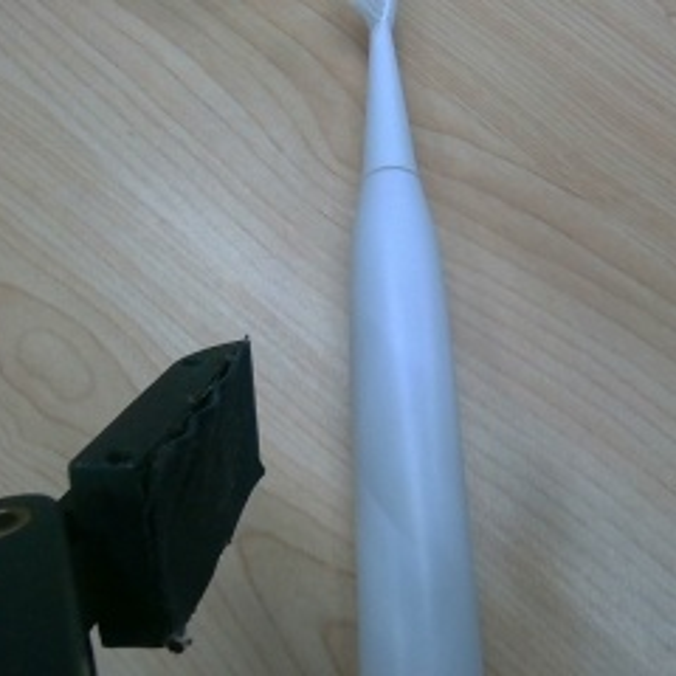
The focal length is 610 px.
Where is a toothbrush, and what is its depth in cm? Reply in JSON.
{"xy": [415, 584], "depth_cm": 12.5}
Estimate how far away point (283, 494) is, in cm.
14.7
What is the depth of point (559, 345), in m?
0.164
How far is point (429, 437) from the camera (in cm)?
13.5
